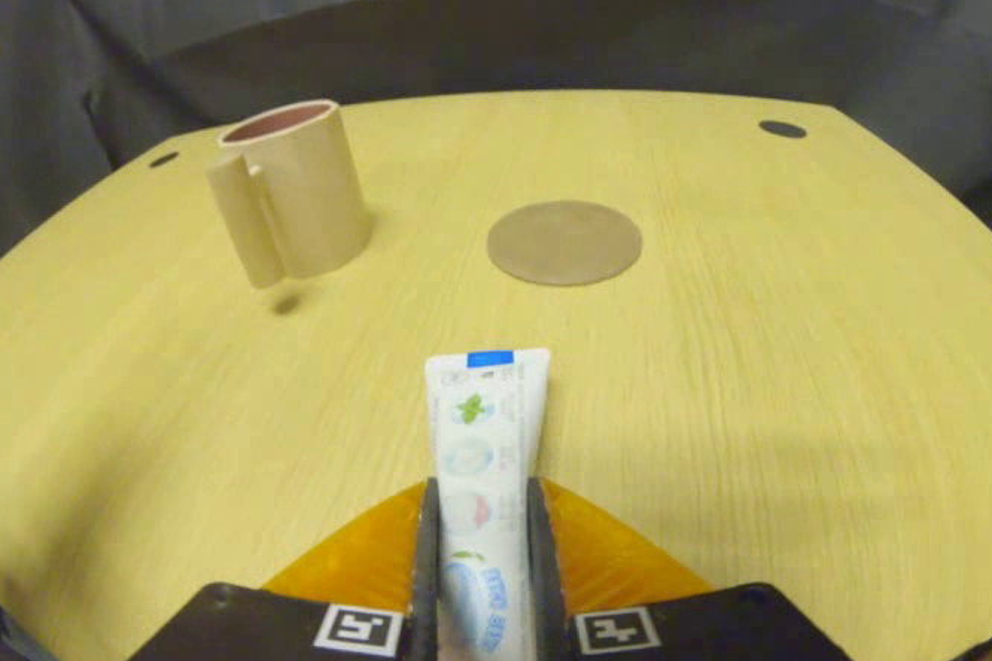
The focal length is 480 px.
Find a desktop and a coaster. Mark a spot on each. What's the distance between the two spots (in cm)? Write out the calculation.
Desktop: at (802, 402), depth ≈ 16.7 cm
Coaster: at (566, 240), depth ≈ 27.9 cm
Offset in the image plane ≈ 12.4 cm
Depth offset = 27.9 - 16.7 = 11.2 cm
Straight-line distance = √(offset in the image plane² + depth offset²) = √(12.4² + 11.2²) = 16.7 cm
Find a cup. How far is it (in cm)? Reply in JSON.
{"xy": [292, 186], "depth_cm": 25.3}
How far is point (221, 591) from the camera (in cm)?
6.2
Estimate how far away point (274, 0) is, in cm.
56.6
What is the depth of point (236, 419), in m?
0.20
